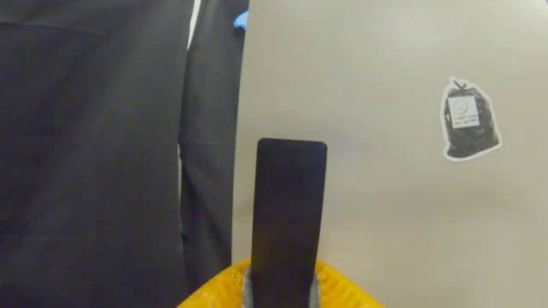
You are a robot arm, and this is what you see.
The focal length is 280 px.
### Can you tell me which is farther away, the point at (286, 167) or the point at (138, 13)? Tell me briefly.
I'd go with the point at (138, 13).

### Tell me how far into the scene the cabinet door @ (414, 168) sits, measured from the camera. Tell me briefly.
13.5 centimetres.

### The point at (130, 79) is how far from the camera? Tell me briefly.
77.3 centimetres.

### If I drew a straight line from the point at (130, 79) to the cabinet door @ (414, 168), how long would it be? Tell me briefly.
Best guess: 87.9 centimetres.

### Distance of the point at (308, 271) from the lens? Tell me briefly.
It's roughly 12.4 centimetres from the lens.

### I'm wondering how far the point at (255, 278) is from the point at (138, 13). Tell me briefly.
They're about 103.8 centimetres apart.

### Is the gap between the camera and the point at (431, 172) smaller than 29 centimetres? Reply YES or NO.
YES

